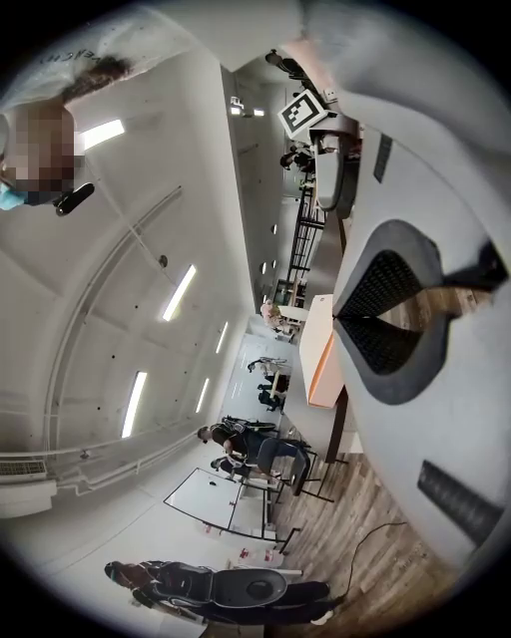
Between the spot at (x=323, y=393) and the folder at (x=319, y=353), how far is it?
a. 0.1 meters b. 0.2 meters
a. 0.1 meters

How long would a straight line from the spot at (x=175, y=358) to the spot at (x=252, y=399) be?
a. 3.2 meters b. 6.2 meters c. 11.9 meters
a. 3.2 meters

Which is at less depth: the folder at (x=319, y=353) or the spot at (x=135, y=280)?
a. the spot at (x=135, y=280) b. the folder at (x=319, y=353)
b. the folder at (x=319, y=353)

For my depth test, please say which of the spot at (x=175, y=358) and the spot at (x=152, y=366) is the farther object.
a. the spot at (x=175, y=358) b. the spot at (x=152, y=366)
a. the spot at (x=175, y=358)

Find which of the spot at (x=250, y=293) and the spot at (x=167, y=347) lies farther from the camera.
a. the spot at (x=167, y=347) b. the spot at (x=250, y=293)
b. the spot at (x=250, y=293)

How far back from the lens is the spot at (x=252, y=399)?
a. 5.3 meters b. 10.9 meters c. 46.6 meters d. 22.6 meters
a. 5.3 meters

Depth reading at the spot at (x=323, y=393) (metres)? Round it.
0.3 meters

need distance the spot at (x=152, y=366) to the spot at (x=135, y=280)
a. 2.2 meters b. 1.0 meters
a. 2.2 meters

